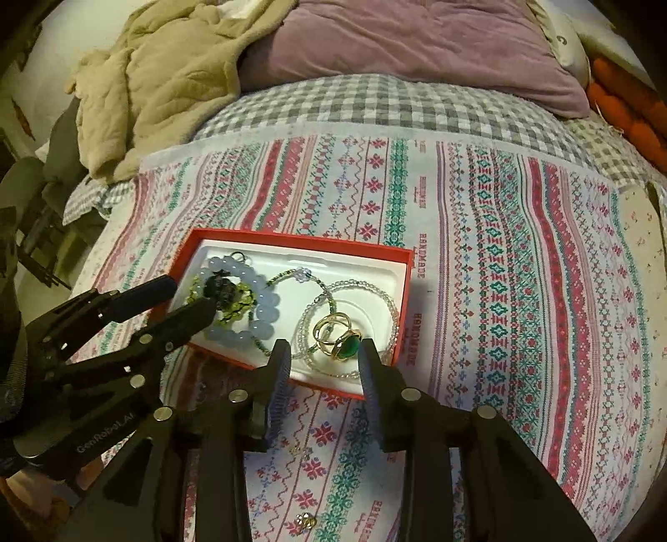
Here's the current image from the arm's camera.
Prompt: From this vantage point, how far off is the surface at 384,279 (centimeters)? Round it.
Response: I'd estimate 17 cm.

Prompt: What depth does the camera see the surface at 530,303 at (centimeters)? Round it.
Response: 17 cm from the camera.

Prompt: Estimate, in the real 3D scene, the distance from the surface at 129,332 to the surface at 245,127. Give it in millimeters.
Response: It comes to 337 mm.

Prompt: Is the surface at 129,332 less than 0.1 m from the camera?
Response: no

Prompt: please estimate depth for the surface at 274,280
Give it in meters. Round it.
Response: Maybe 0.19 m.

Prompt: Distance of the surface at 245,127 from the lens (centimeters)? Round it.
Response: Roughly 34 cm.

